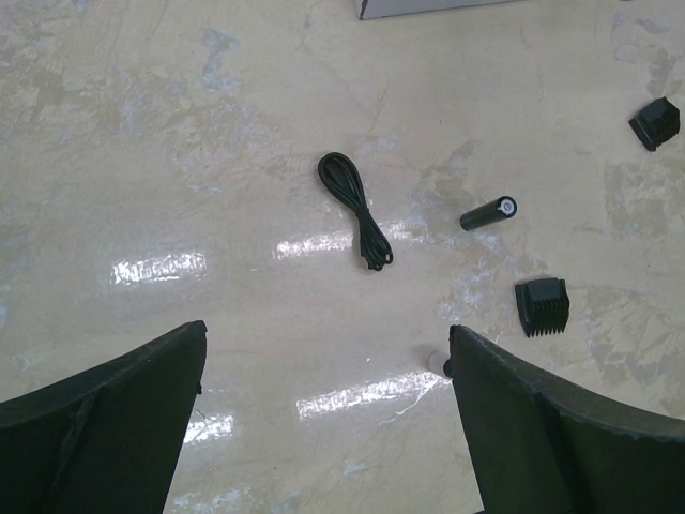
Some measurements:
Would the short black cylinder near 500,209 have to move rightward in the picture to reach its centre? No.
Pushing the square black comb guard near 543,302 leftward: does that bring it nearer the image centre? Yes.
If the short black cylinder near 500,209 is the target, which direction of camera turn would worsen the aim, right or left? Left.
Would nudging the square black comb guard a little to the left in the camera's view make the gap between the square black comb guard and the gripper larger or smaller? Smaller.
